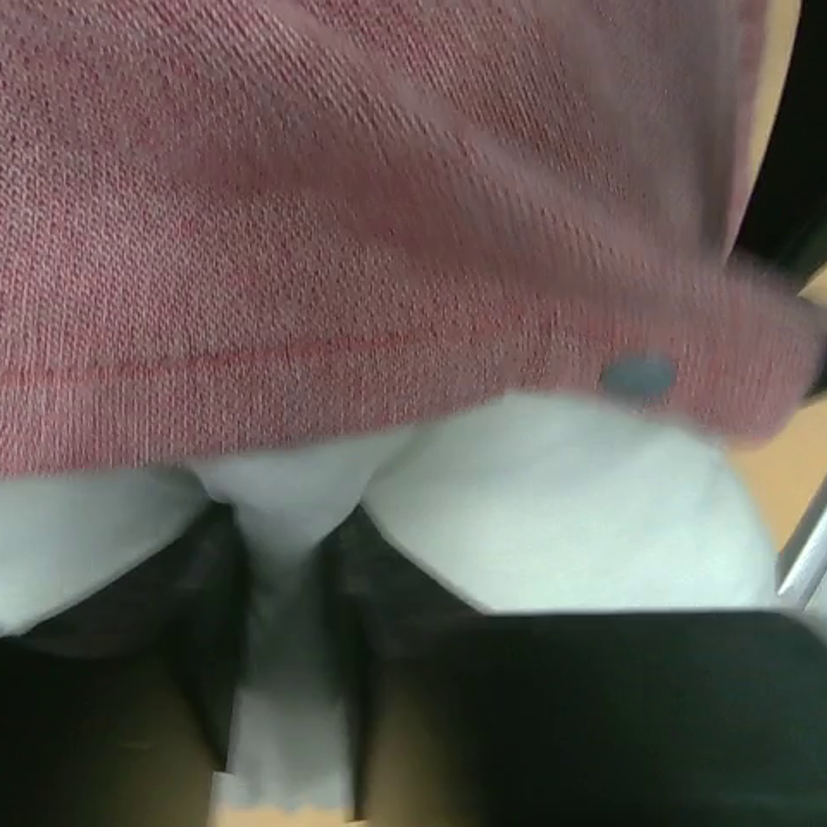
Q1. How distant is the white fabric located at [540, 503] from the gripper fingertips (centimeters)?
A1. 5.2

